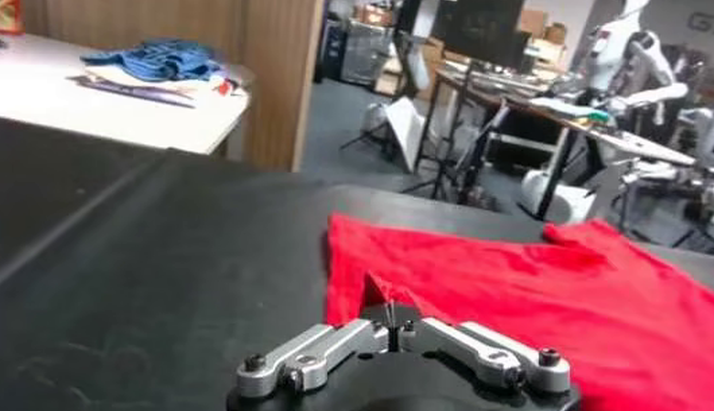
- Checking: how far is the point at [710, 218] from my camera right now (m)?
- approximately 1.658 m
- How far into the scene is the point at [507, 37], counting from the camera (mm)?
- approximately 2035 mm
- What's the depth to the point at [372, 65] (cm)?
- approximately 593.9 cm
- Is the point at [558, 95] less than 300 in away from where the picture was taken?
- yes
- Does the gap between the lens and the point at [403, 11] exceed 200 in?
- no
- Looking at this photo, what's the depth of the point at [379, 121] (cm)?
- approximately 375.2 cm
